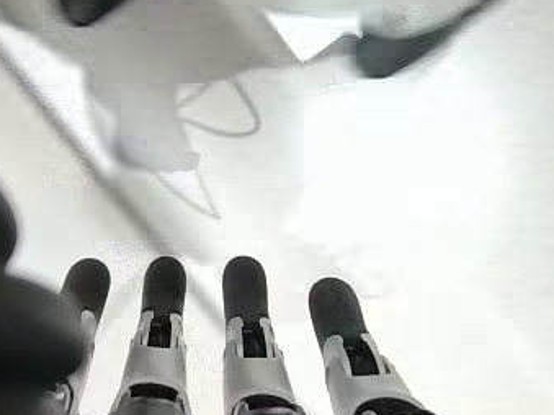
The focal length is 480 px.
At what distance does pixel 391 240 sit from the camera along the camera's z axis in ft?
1.750

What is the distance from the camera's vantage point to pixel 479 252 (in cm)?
55.4

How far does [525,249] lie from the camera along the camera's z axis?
560 millimetres

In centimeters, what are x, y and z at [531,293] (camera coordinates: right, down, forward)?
(25.2, 9.1, 56.4)

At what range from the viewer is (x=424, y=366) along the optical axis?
0.549 meters

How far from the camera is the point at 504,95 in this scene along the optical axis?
0.542 m

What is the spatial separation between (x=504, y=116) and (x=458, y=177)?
0.068m

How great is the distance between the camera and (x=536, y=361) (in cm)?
57.0

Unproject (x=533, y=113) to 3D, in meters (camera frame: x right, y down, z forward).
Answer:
(0.235, -0.085, 0.549)

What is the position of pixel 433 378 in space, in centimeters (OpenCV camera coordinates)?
(16.3, 18.3, 55.2)

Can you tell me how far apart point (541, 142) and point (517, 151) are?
0.023 meters

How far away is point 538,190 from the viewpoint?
55.6cm

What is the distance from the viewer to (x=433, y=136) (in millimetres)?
531

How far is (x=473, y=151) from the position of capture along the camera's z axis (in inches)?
21.34
